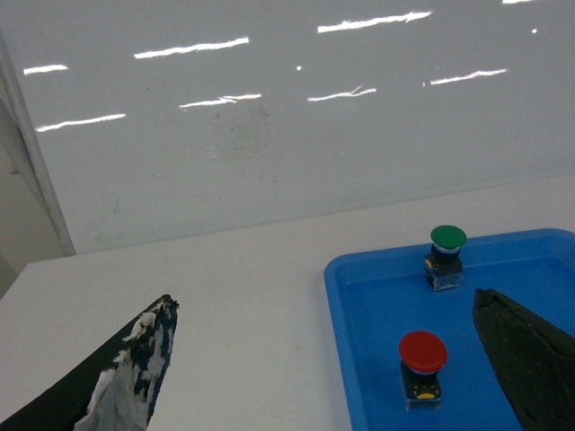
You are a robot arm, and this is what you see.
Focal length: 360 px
How far do I shift left or right to line up with the green button at (x=447, y=237)? I'd say 15.8 centimeters to the right.
Ignoring left-right and up-down, how far ahead of the fingers along the gripper's pointing direction is the red button at (x=422, y=349)? 12.4 centimeters in the pointing direction.
In which lateral direction, left or right, does the red button at (x=422, y=349) sit relative to the gripper? It's right for the red button at (x=422, y=349).
how far away is the green button at (x=447, y=237) from the camera in this shot It's about 40.0 centimeters away.
